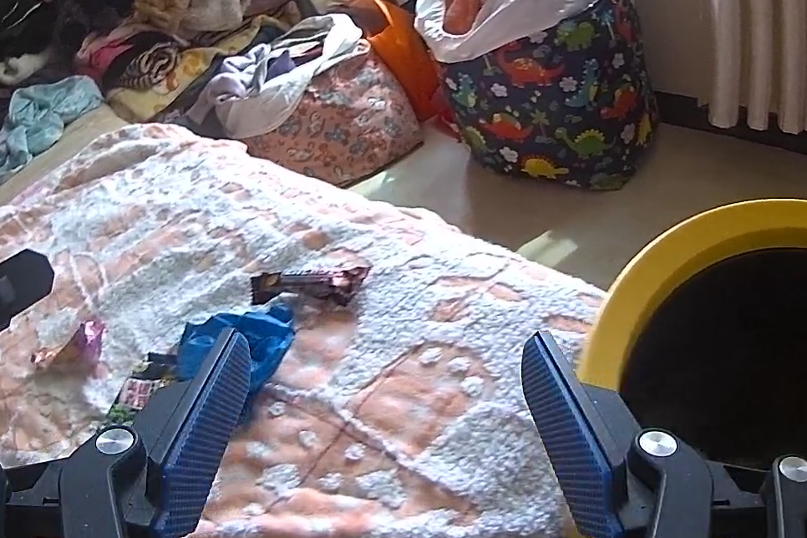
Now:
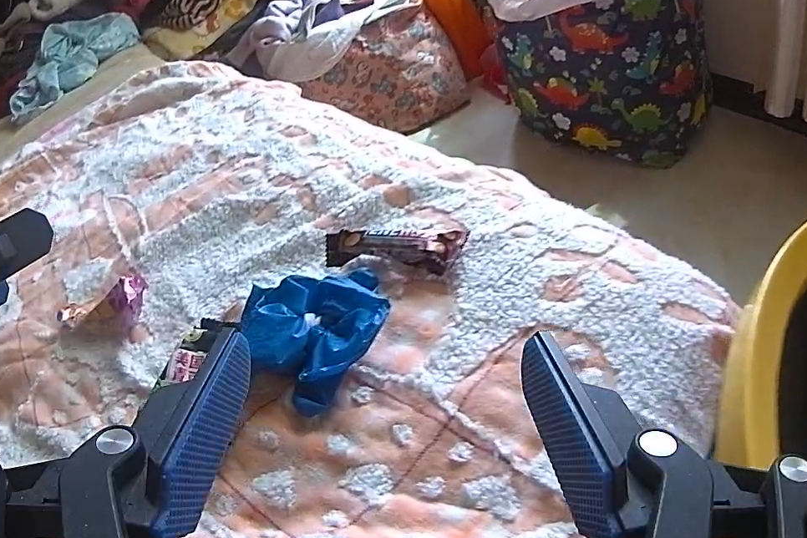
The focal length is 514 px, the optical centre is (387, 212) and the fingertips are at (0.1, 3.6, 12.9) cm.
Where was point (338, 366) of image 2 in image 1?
[253, 384]
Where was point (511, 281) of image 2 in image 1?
[405, 307]
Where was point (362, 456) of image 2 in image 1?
[275, 458]
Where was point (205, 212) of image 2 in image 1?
[153, 264]
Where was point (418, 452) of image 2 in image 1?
[320, 453]
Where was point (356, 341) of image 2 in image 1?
[267, 363]
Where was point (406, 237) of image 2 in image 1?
[315, 275]
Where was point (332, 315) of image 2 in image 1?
[250, 343]
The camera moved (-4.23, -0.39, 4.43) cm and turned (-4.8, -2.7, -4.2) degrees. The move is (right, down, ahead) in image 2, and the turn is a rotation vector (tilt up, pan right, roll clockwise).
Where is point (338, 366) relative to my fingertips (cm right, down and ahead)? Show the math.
In image 1: (253, 384)
Lens distortion: too large to triangulate
Estimated depth ≈ 21.8 cm
Right of the camera ≈ -2.2 cm
Down from the camera ≈ 6.7 cm
From the fingertips = (right, down, depth) − fingertips = (-2.2, 6.7, 21.8) − (0.1, 3.6, 12.9) = (-2.3, 3.1, 8.9) cm
If I closed now, would that point be between the fingertips? no
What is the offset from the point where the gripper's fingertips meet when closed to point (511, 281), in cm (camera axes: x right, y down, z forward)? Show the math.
In image 1: (405, 307)
Lens distortion: small
With the camera's turn undone = (405, 307) rotated by (4.8, 2.7, 4.2) degrees = (424, 265)
Disparity in x = 424 − 511 = -87 px
Pixels from centre = 424 − 387 = 37 px
Depth = (focal length × move right − pixels from centre × move ahead) / disparity = (514 × (-4.23) − 37 × 4.43) / (-87) = (-2174.22 − 163.91) / (-87) = -2338.13 / (-87) = 26.9 cm
Right of the camera ≈ 6.7 cm
Down from the camera ≈ 3.7 cm
From the fingertips = (right, down, depth) − fingertips = (6.7, 3.7, 26.9) − (0.1, 3.6, 12.9) = (6.6, 0.1, 14.0) cm
If I closed now, would that point be between the fingertips? no
